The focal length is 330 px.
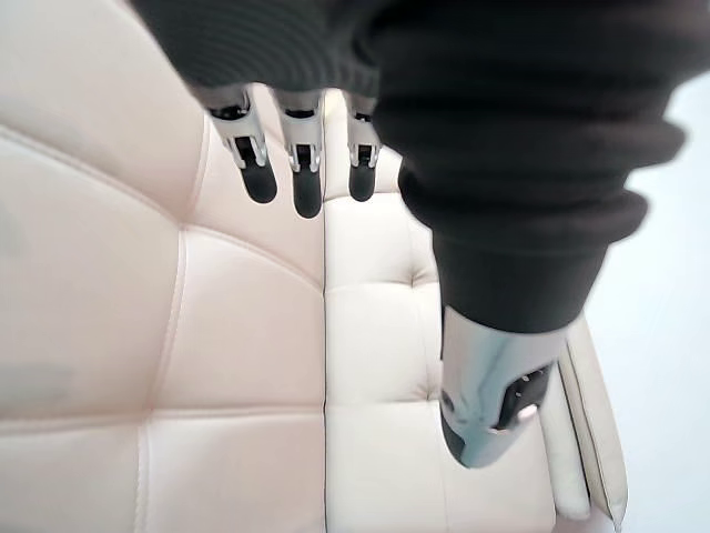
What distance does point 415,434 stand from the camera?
0.497 metres

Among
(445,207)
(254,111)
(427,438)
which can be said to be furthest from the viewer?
(427,438)

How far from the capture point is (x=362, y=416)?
0.510m

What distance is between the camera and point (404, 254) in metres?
0.620

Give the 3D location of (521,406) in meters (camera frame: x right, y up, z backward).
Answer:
(0.039, -0.032, -0.082)

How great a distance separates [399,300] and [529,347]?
1.703ft

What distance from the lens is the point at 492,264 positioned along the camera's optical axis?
0.201 ft

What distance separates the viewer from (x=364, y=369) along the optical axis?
54.0cm

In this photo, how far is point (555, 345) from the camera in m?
0.072

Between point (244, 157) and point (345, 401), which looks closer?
point (244, 157)

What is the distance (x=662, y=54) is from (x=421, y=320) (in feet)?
1.771

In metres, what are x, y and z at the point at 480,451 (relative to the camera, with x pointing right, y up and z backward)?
(0.034, -0.051, -0.098)

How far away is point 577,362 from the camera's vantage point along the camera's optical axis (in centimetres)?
55.6

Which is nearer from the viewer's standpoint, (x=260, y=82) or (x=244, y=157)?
(x=260, y=82)

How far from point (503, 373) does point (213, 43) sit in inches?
3.52

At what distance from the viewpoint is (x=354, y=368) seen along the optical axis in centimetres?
54.1

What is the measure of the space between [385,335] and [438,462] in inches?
7.77

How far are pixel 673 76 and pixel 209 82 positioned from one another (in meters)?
0.084

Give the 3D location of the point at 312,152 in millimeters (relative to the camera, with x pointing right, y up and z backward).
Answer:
(-22, 52, -143)

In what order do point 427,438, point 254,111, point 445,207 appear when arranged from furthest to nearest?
point 427,438, point 254,111, point 445,207

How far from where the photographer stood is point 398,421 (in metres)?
0.505

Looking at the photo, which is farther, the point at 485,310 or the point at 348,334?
the point at 348,334

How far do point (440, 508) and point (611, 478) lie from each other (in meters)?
0.268
